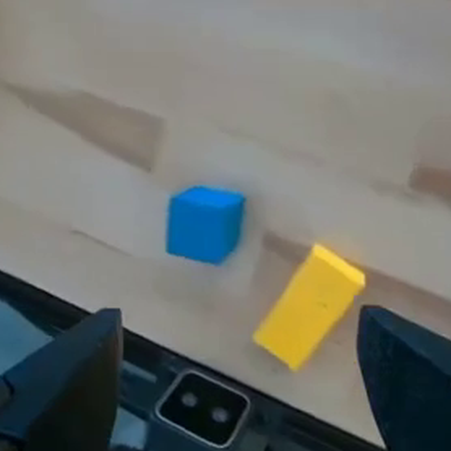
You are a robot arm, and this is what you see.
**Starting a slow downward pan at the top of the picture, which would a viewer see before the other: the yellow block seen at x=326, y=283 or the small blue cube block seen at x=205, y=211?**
The small blue cube block

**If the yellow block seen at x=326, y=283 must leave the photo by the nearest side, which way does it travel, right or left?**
Right

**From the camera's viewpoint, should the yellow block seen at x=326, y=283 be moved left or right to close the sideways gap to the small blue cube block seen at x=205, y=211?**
Left

